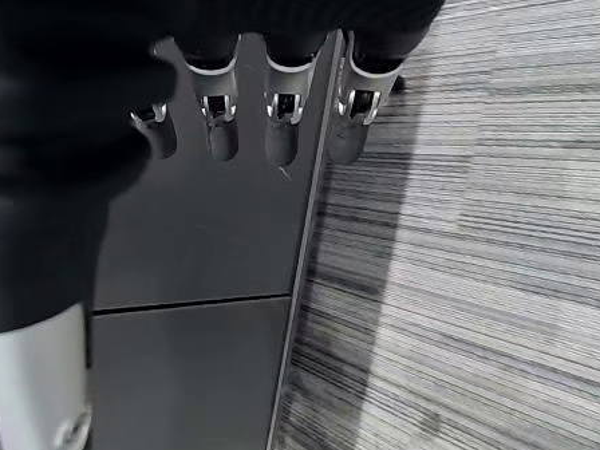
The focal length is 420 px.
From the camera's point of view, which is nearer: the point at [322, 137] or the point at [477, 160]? The closer one is the point at [322, 137].
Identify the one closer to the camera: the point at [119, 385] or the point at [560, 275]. Pretty sure it's the point at [119, 385].
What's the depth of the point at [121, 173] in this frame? It's 2.9 inches away.
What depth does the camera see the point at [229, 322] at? That's 18.0 inches.
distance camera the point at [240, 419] It's 19.7 inches away.
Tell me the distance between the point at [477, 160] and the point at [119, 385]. I'd say 21.7 inches.
